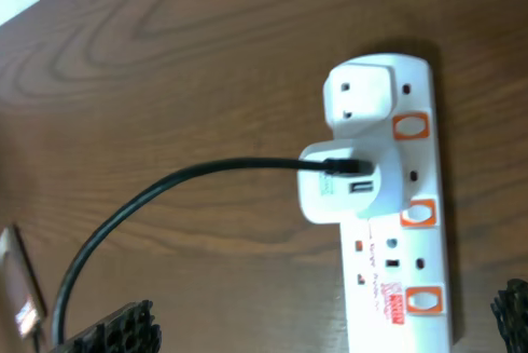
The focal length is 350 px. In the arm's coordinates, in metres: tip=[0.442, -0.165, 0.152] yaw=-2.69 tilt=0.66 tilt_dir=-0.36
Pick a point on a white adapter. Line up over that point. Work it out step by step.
White adapter: pixel (384, 205)
Going straight down, the gripper lands at: (416, 257)
Gap right in the image ≈ -0.012 m
Gap up in the image ≈ 0.031 m
Image right, in the arm's axes = (cos(yaw), sin(yaw)) = (cos(-2.69), sin(-2.69)) = (-0.900, -0.436)
Image up, in the arm's axes = (-sin(yaw), cos(yaw)) = (0.436, -0.900)
Move = gap right * image right + gap up * image up = -0.012 * (-0.900, -0.436) + 0.031 * (0.436, -0.900) = (0.024, -0.023) m
Target = tip + move = (0.442, -0.165) + (0.024, -0.023) = (0.466, -0.188) m
Distance to move = sqrt(0.024^2 + (-0.023)^2) = 0.033 m
Lined up before the move (within 0.02 m)? 0.033 >= 0.02, so no
